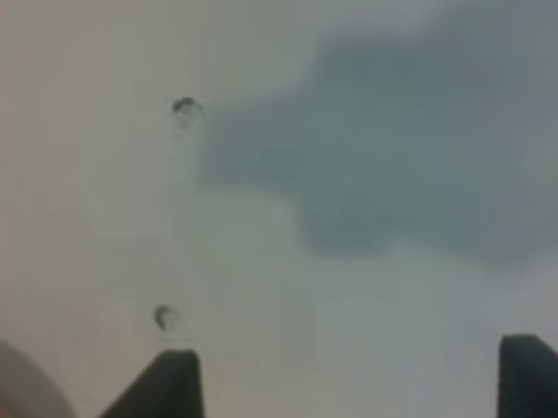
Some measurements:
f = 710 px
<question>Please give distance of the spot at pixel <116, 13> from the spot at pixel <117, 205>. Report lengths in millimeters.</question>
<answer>58 millimeters</answer>
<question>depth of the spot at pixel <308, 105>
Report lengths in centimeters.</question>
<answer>21.7 centimeters</answer>
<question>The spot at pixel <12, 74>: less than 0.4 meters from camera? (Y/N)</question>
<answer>Y</answer>
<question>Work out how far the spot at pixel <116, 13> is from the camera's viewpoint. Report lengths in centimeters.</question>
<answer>21.9 centimeters</answer>
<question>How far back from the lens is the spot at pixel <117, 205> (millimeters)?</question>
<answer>221 millimeters</answer>
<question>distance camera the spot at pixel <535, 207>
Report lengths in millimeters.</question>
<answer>216 millimeters</answer>
